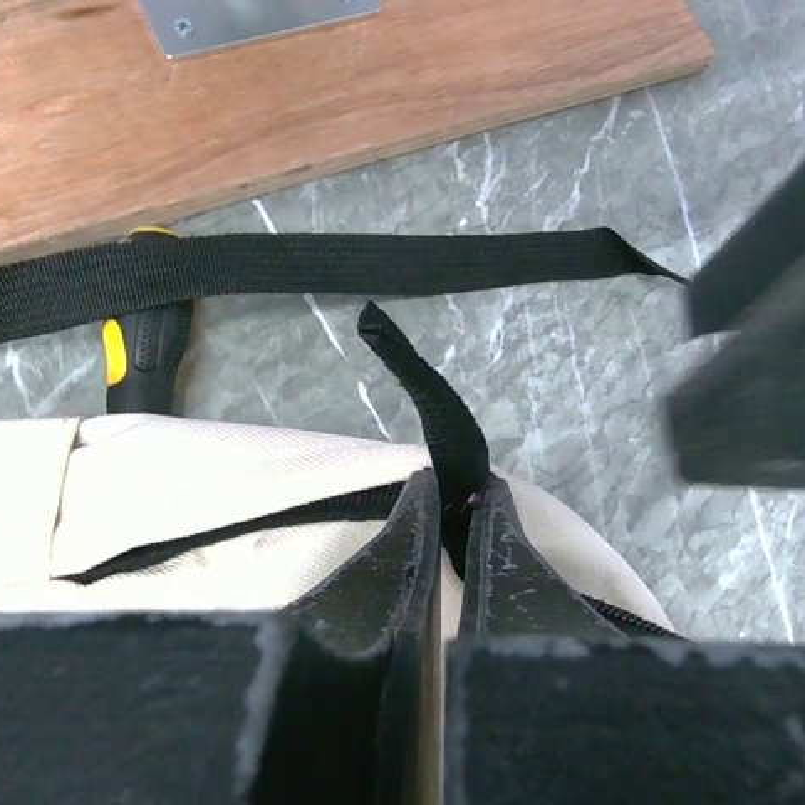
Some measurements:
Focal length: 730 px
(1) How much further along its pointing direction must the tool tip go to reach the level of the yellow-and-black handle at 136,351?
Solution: 0.091 metres
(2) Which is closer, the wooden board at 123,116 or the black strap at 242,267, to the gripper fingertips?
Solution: the black strap
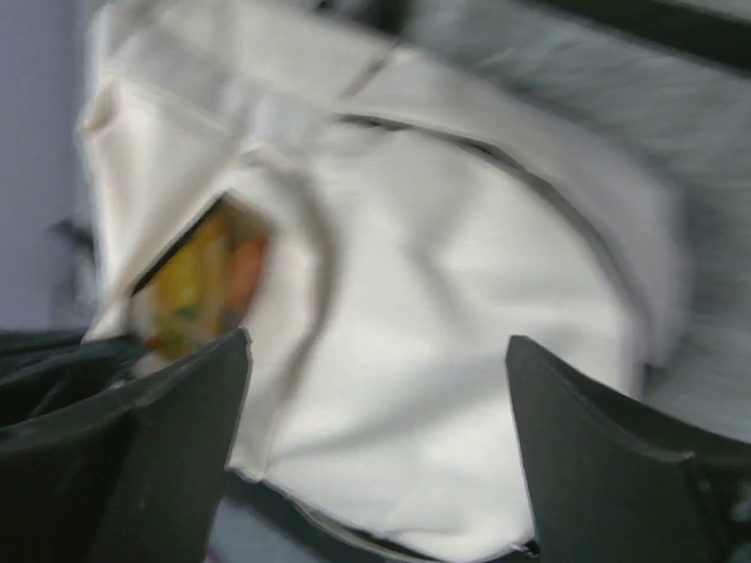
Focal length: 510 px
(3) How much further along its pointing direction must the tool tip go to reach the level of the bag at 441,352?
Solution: 0.054 metres
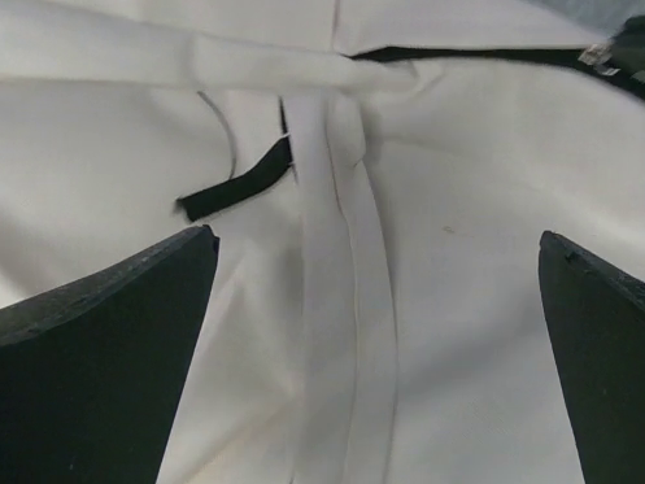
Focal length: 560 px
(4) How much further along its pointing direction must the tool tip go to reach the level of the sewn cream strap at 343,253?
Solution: 0.021 metres
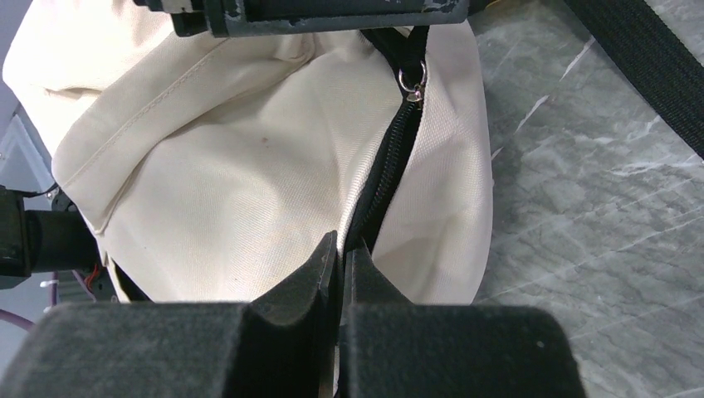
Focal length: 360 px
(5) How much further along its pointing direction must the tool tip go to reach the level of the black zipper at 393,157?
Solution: 0.025 metres
